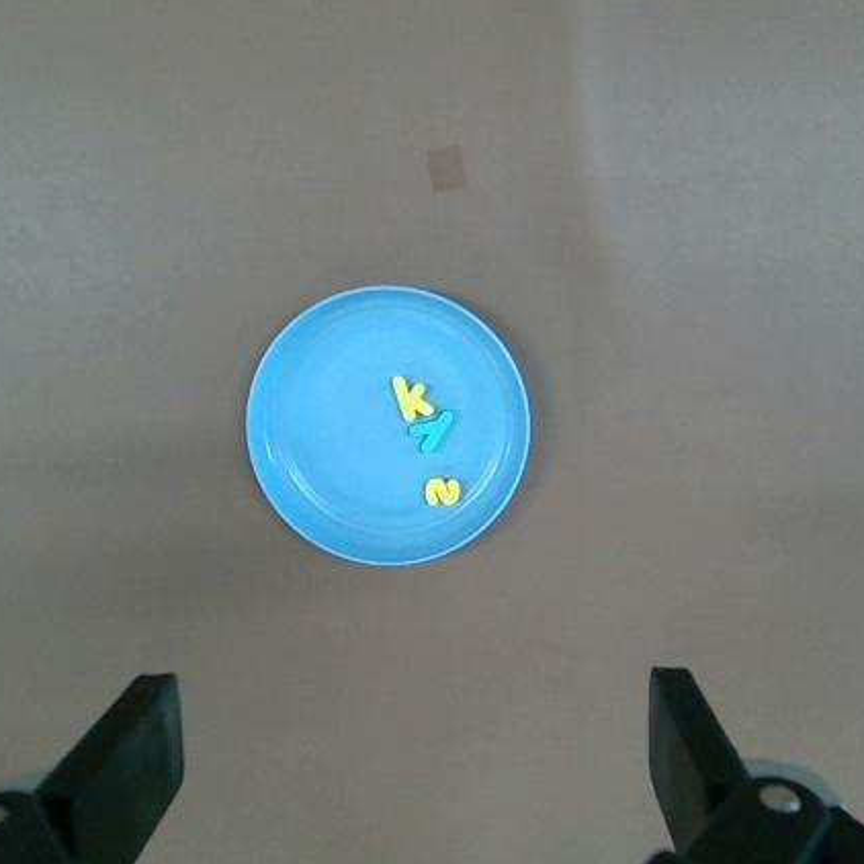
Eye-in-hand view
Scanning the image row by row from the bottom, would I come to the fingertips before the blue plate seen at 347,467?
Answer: Yes
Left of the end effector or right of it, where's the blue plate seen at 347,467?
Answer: Left
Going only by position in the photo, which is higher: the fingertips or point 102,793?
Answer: The fingertips
